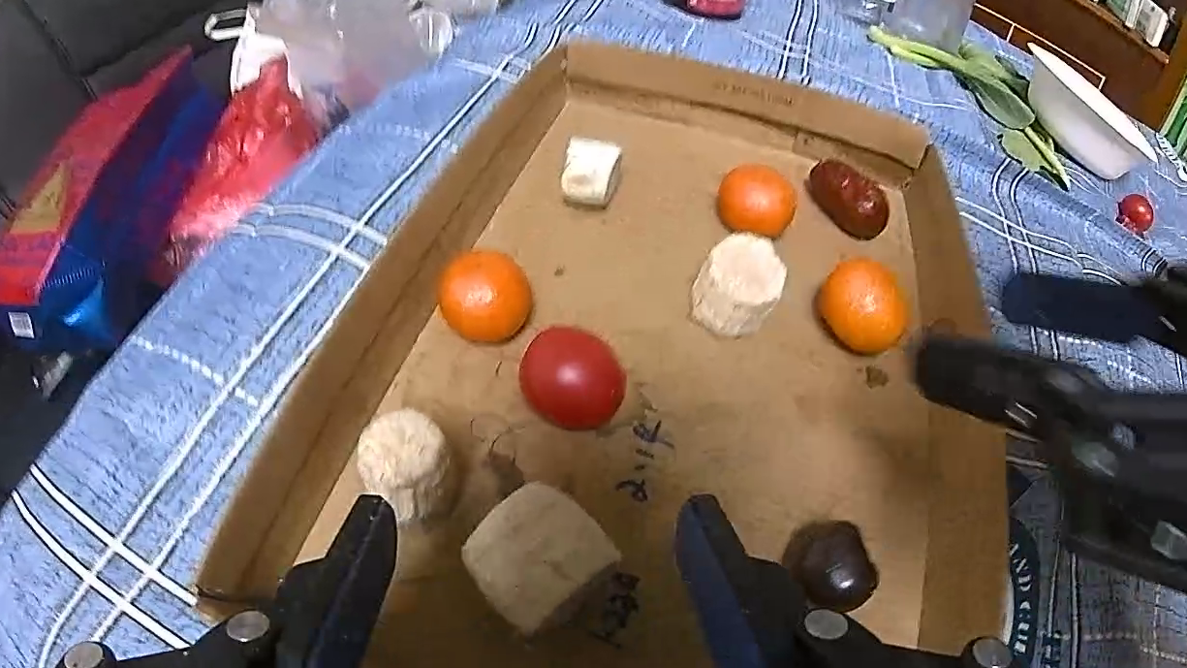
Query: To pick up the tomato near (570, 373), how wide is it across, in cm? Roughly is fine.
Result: 3 centimetres
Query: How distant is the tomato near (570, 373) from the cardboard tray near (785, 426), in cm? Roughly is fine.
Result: I'd say 8 centimetres.
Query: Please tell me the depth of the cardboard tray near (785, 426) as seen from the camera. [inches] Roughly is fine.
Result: 7 inches or so.
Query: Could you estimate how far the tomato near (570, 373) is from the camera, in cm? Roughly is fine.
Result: It's roughly 17 centimetres from the lens.
